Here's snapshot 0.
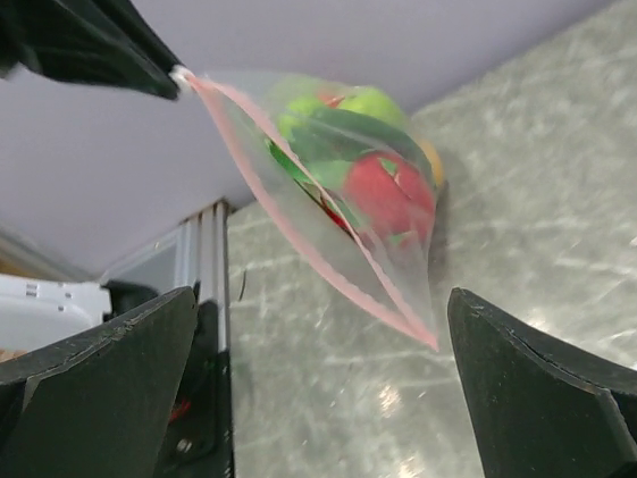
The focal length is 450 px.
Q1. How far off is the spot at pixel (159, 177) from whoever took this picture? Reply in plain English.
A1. 27.2 in from the camera.

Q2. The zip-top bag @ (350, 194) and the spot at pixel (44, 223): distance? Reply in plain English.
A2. It's about 22.1 in.

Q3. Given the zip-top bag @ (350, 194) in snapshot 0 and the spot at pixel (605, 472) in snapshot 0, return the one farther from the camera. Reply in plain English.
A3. The zip-top bag @ (350, 194) in snapshot 0 is the more distant one.

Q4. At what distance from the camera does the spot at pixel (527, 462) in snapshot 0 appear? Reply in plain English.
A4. The depth is 3.4 in.

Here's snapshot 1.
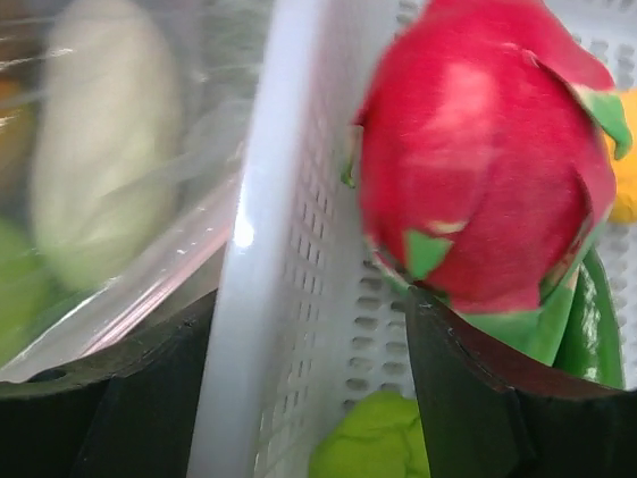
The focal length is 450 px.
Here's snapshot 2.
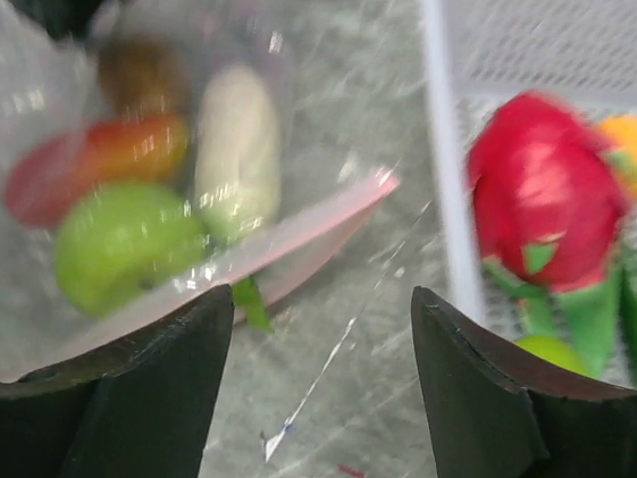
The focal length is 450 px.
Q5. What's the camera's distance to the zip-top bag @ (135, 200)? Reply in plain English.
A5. The depth is 9.7 in.

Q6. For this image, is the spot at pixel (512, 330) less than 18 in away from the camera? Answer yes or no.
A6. yes

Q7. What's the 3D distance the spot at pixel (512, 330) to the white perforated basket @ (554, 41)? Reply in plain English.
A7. Estimated: 8.5 in.

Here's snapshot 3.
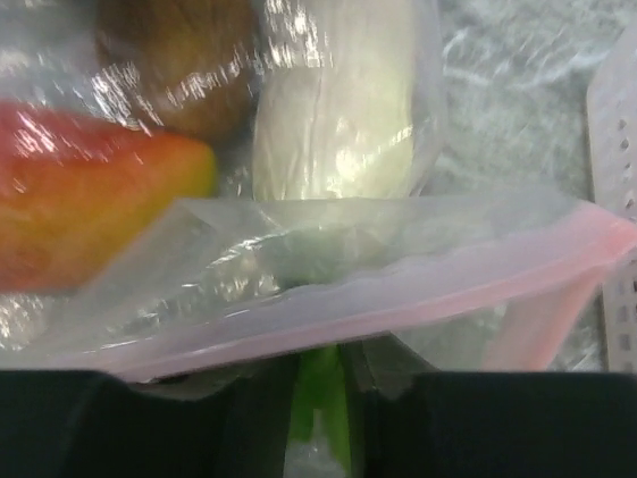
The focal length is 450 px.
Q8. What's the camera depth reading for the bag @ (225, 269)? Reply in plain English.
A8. Estimated at 6.0 in.

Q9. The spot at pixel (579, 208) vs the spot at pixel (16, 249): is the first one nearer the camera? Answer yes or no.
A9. no

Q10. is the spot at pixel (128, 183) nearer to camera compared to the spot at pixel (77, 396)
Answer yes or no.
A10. no

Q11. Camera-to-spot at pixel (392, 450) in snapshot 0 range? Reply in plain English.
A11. 14.9 in.

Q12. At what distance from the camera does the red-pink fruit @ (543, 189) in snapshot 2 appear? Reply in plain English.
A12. That's 9.3 in.

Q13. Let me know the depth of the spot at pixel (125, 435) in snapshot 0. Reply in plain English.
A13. Maybe 4.1 in.

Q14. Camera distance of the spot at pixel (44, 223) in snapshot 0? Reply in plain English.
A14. Depth: 28.0 in.

